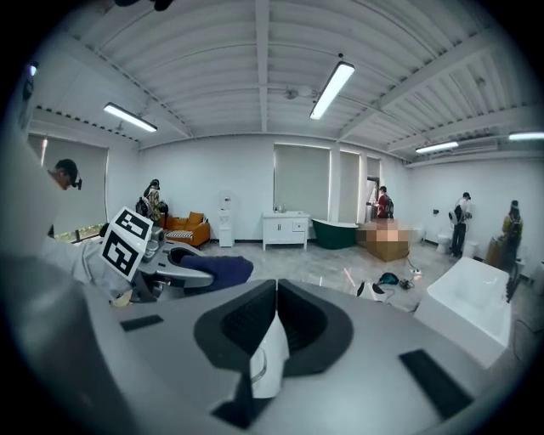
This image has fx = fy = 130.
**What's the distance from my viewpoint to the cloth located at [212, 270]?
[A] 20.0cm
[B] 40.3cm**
[A] 20.0cm

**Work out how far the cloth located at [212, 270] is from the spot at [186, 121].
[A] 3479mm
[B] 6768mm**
[A] 3479mm

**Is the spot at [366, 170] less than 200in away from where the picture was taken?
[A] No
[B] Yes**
[B] Yes

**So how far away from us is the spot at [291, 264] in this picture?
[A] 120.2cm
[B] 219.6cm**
[B] 219.6cm

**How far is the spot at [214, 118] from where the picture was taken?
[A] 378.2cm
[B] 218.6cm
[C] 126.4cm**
[B] 218.6cm

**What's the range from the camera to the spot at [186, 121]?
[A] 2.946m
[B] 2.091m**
[B] 2.091m

